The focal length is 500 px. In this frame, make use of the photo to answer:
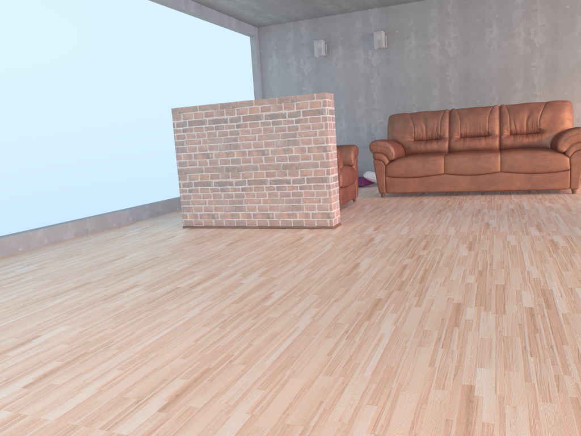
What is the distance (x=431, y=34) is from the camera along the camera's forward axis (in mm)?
6874

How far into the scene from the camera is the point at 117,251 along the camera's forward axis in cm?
365

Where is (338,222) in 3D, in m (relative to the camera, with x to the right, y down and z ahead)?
(0.39, 0.04, 4.11)

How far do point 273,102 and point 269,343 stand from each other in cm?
259

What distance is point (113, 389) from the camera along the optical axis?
1533 mm

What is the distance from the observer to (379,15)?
23.2 feet

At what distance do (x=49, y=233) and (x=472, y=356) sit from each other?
12.0 ft

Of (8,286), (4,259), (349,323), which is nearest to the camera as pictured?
(349,323)

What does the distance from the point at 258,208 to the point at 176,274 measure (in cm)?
144

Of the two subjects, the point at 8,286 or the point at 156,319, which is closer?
the point at 156,319

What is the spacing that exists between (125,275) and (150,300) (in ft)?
1.93

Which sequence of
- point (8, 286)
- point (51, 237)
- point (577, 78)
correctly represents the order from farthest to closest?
1. point (577, 78)
2. point (51, 237)
3. point (8, 286)

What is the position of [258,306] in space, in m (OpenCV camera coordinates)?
(-0.14, 0.39, 2.23)

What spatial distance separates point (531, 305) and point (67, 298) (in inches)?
84.9

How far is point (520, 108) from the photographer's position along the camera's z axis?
227 inches

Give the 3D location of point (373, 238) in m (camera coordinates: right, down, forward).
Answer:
(0.58, 0.14, 3.51)

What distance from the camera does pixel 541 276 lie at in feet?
7.83

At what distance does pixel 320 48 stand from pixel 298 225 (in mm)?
4090

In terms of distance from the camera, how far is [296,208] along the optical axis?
4081mm

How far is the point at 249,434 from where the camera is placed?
125 cm

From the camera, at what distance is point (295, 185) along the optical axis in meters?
4.05

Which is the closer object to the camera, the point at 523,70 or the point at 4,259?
the point at 4,259

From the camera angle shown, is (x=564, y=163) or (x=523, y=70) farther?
(x=523, y=70)
